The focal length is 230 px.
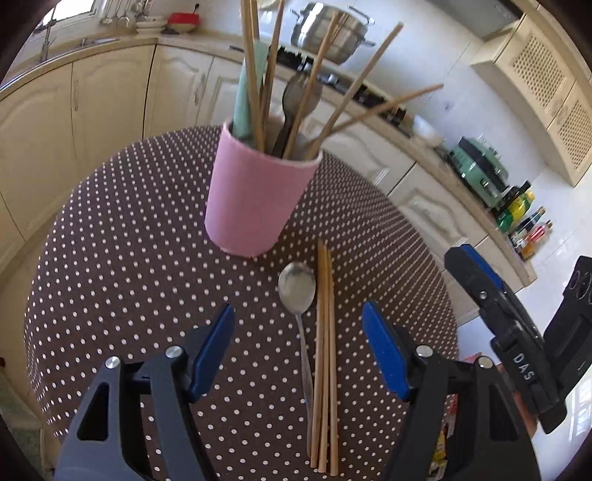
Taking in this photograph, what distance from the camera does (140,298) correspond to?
0.148 metres

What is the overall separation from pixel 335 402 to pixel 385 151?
2.236 ft

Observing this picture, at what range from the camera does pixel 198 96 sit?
0.712 metres

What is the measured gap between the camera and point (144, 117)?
85.8cm

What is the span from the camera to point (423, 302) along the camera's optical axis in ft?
0.955

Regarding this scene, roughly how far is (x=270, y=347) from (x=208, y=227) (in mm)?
125

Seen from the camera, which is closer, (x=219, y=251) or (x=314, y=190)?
(x=219, y=251)

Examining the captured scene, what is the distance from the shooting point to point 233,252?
0.686ft

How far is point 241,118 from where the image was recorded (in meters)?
0.153

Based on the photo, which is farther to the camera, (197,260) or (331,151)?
(331,151)

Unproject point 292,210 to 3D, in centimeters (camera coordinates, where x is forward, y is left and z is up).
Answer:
(19.5, 0.5, 3.2)

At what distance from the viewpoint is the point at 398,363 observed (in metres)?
0.071

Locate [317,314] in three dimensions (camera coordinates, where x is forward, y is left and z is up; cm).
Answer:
(20.6, -1.8, -6.2)

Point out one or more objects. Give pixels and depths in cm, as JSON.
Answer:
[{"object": "pink cup", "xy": [255, 199], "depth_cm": 16.2}, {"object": "dotted round table", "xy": [122, 259], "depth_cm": 15.9}, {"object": "metal spoon", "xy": [297, 292], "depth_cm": 20.7}]

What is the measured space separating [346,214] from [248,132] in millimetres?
203

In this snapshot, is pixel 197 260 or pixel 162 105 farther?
pixel 162 105

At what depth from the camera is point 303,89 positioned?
0.490 ft

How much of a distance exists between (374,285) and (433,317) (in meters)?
0.120
